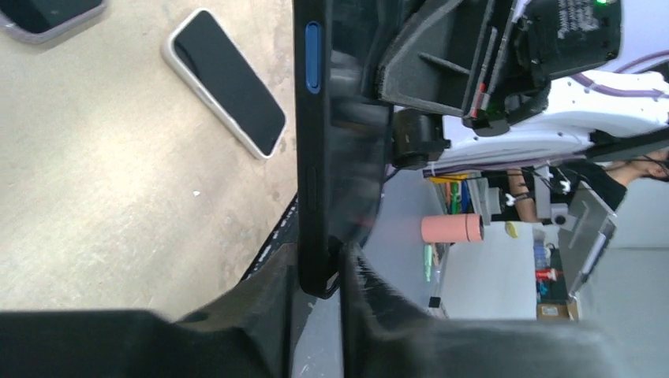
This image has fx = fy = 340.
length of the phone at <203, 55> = 15.0 cm
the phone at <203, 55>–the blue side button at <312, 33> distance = 26.0 cm
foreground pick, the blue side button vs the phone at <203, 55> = the blue side button
